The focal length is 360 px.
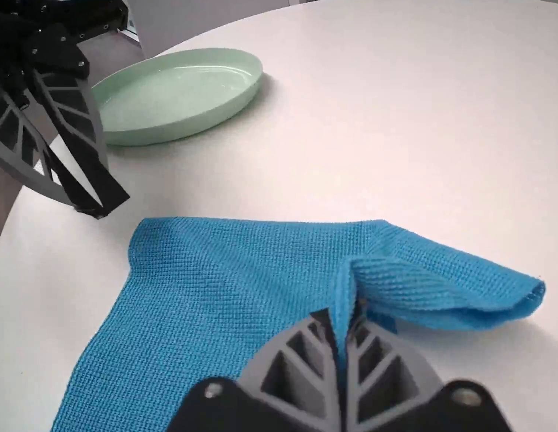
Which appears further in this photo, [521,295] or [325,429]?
[521,295]

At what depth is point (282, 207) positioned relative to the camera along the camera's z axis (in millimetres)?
233

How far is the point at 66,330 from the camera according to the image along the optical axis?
189 millimetres

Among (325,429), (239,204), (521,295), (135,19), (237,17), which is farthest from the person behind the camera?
(237,17)

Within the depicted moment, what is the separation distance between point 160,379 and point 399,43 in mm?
434

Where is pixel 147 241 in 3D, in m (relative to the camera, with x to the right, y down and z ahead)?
(-0.078, 0.015, 0.220)

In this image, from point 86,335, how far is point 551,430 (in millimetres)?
218

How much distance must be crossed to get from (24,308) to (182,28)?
3.064 ft

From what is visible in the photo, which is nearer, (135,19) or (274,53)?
(274,53)

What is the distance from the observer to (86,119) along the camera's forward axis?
179 mm

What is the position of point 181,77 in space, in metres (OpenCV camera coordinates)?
(-0.112, -0.157, 0.415)

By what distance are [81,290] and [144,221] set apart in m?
0.054

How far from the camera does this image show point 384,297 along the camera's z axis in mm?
119

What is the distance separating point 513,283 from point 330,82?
0.941 ft

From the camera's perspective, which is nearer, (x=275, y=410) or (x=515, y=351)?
(x=275, y=410)

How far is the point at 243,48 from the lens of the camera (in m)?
0.472

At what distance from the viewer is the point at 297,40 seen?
47.1 cm

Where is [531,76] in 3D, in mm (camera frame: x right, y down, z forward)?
(257, -147, 323)

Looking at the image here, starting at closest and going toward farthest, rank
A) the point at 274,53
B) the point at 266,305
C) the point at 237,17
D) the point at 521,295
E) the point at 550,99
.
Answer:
the point at 521,295 → the point at 266,305 → the point at 550,99 → the point at 274,53 → the point at 237,17

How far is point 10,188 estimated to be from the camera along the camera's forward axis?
179.5 cm

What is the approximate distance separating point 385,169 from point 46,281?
228 mm

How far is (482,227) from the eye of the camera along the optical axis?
19.3cm

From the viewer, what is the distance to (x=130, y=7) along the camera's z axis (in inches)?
33.97
